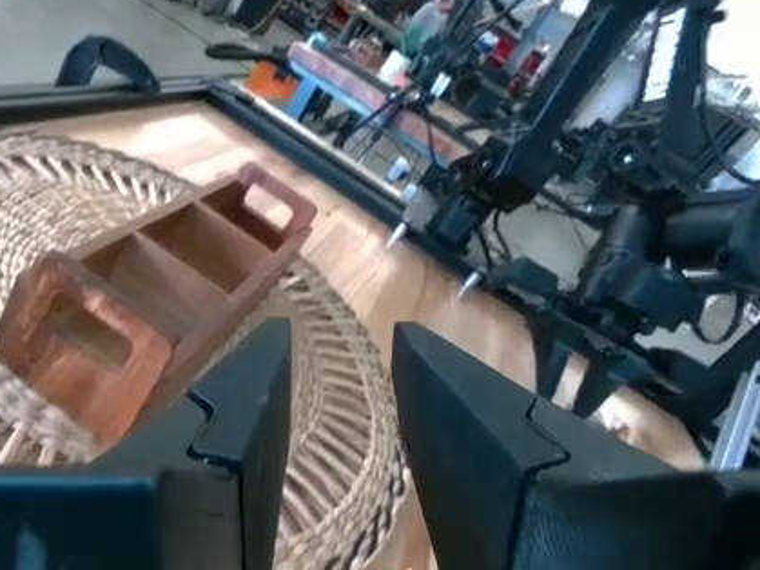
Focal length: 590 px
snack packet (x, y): snack packet not found
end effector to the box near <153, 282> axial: 207 mm
